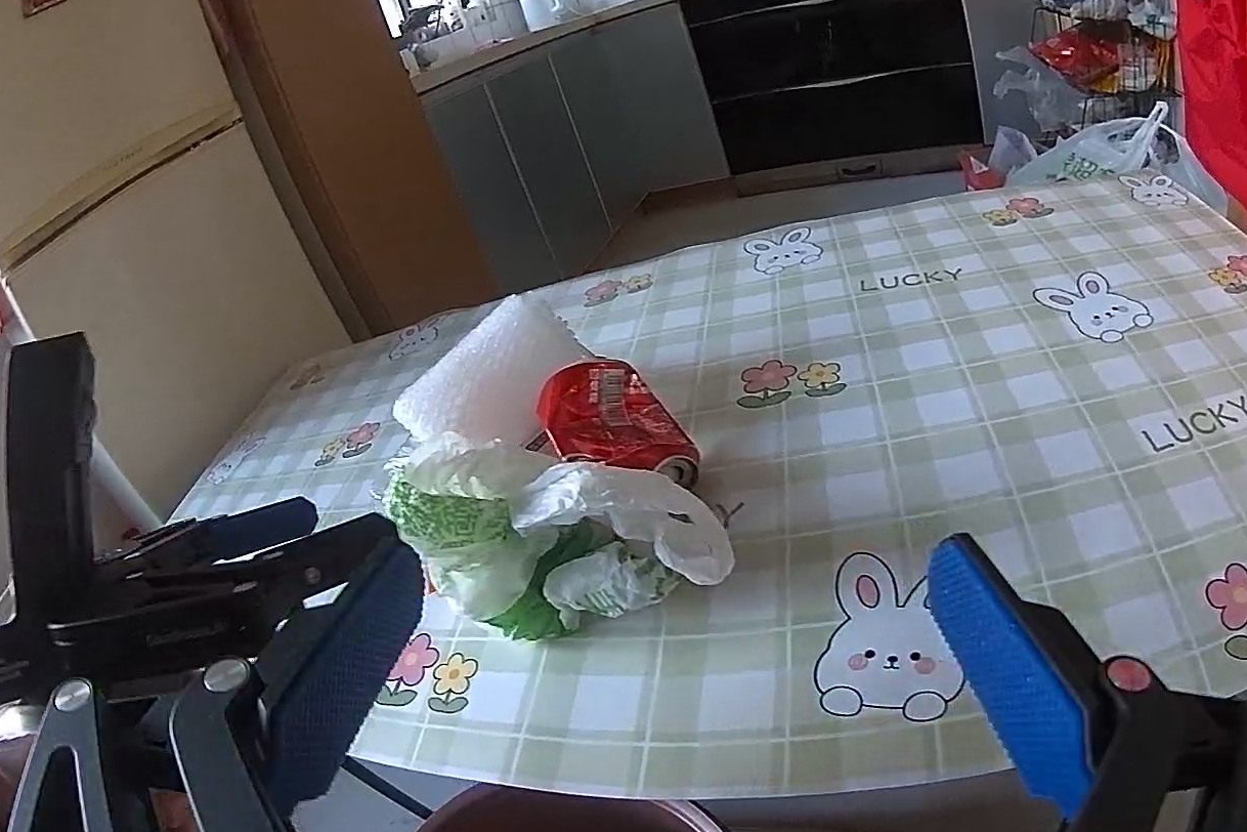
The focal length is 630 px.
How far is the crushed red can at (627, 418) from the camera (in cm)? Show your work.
Real span: about 9.8 cm
Opposite edges: (537, 398), (685, 431)
Span in pixels = sqrt((685 - 537)^2 + (431 - 398)^2) = 152 px
Distance = focal length * real span / span in pixels = 630 * 9.8 / 152 = 40.6 cm
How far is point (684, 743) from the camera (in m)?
0.256
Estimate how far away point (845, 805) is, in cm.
59.1
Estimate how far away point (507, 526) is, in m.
0.282
